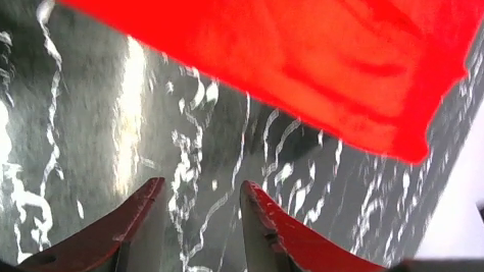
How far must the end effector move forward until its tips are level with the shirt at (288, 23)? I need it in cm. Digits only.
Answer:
14.8
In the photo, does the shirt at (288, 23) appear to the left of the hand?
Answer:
No.
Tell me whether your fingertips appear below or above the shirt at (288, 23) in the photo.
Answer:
Below.
